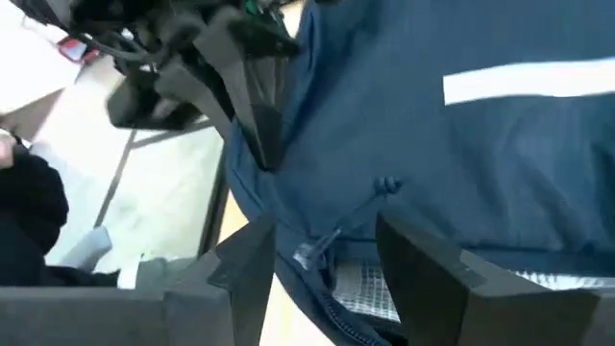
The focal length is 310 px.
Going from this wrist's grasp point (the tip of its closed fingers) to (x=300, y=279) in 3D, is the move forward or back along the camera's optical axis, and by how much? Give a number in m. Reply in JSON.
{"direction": "forward", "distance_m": 0.024}

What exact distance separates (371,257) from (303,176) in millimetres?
59

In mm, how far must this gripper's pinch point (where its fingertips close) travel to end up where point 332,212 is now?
59

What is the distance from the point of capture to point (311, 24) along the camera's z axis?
0.210m

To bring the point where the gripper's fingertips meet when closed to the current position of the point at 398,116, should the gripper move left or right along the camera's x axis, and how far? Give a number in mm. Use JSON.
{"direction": "right", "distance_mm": 40}

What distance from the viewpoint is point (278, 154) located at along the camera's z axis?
18.6 cm

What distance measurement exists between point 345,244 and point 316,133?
0.226ft

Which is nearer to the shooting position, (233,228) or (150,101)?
(150,101)

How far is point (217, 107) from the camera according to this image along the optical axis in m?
0.178

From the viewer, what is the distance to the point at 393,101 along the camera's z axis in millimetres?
177

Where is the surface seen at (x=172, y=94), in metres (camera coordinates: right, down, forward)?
(-0.080, -0.047, 0.187)

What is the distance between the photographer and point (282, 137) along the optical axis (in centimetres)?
19.4

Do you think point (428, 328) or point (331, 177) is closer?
point (428, 328)

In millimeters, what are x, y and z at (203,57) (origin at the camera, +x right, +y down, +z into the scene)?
(-59, -66, 178)

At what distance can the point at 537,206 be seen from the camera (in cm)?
13.6

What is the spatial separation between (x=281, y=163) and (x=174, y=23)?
0.318ft

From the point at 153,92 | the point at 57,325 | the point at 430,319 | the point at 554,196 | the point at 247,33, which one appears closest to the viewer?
the point at 57,325

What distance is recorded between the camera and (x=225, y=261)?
69mm

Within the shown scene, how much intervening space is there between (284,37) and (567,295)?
0.182m

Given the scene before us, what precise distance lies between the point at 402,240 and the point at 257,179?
4.19 inches

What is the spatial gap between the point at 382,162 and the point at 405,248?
0.090m

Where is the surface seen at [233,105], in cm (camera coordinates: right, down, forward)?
(-4.0, -3.8, 17.4)

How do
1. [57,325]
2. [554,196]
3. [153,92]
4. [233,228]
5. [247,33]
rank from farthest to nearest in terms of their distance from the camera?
[233,228], [153,92], [247,33], [554,196], [57,325]

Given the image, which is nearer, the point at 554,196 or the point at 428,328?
the point at 428,328

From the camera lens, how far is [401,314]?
8.7cm

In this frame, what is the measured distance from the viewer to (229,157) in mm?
174

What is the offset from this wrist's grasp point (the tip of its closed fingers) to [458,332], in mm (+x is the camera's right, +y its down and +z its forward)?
(19, 13, -48)
